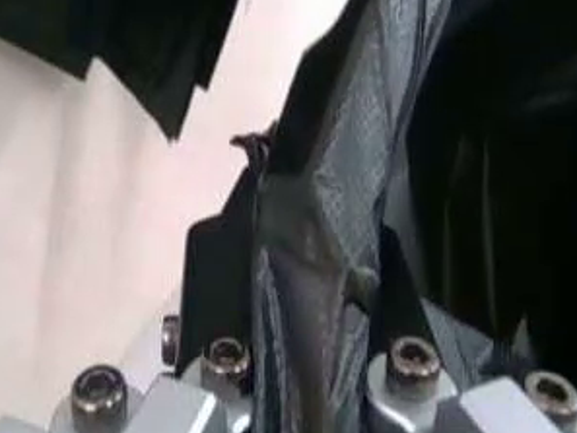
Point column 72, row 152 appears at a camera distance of 17.5 in.
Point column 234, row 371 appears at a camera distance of 3.9 in.
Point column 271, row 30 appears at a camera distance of 21.0 in.
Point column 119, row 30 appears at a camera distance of 15.3 in.
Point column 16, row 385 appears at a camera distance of 19.2 in.
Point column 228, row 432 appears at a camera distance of 3.6 in.
